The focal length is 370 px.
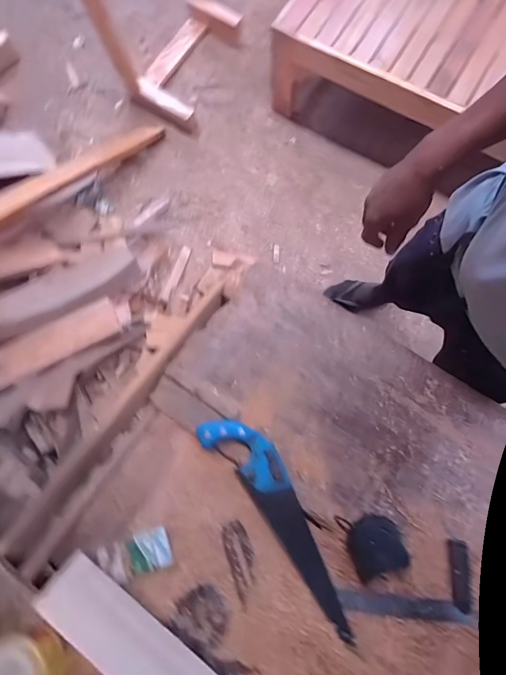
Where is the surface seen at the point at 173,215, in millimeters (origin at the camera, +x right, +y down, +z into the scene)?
(-323, -497, 1507)

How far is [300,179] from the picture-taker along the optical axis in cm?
166.6

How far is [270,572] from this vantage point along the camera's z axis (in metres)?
0.613

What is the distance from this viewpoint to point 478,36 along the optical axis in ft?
4.451

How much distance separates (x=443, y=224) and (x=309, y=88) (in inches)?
48.33

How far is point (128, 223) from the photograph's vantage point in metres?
1.390

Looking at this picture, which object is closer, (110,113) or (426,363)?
(426,363)

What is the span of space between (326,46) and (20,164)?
1412mm

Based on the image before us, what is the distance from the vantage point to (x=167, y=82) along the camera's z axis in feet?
6.199

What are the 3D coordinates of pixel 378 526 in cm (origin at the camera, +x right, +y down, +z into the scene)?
(19.9, 29.9, 58.4)

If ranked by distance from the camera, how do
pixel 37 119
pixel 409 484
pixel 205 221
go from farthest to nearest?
pixel 37 119 → pixel 205 221 → pixel 409 484

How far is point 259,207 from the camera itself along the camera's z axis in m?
1.624

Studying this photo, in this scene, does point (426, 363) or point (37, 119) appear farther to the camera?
point (37, 119)

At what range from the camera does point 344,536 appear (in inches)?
24.44

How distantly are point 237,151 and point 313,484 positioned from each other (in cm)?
151.2

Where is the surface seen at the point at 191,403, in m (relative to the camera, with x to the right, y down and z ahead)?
(-0.111, 0.119, 0.664)

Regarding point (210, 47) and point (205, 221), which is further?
point (210, 47)

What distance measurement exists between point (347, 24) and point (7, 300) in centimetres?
153.9

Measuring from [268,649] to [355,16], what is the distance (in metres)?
1.903

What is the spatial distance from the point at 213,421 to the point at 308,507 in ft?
0.717

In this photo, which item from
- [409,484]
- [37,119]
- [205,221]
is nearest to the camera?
[409,484]

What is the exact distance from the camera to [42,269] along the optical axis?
120.3 cm

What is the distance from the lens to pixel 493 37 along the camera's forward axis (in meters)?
1.349
